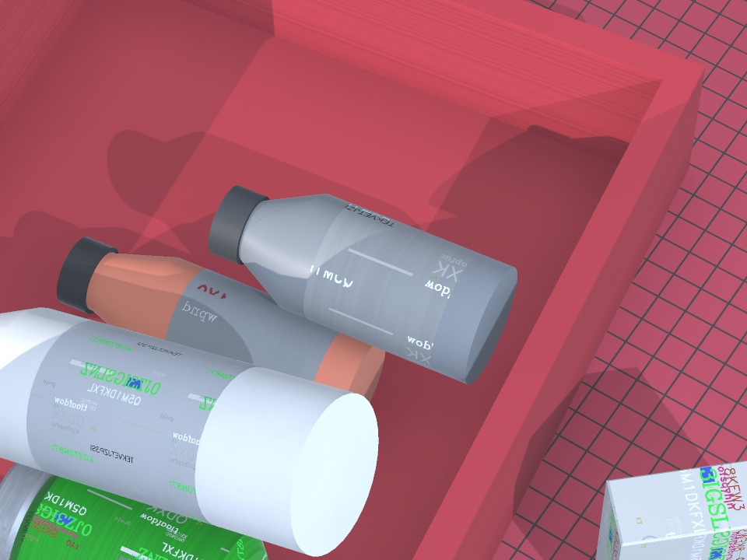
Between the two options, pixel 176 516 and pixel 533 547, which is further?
pixel 533 547

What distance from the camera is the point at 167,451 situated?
0.86 metres

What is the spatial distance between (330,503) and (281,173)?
0.816 feet

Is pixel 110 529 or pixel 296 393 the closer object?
pixel 296 393

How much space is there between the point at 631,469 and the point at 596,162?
152 mm

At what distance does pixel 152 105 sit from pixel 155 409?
26.5 cm

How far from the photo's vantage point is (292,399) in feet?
2.79

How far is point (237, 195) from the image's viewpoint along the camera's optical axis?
3.221 ft

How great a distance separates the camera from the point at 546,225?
3.472 feet

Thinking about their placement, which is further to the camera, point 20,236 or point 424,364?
point 20,236

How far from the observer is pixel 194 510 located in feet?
2.85

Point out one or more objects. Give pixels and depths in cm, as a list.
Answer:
- bottle (212,316): 98.7 cm

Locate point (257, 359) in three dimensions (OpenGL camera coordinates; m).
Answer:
(-0.047, -0.032, -0.981)

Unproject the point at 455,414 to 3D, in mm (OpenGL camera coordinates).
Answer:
(34, -56, -1009)

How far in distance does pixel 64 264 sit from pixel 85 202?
0.07m

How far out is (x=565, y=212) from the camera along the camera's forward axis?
1061mm

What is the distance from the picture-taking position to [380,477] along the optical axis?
99.3 centimetres

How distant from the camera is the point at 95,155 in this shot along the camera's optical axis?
1.08m
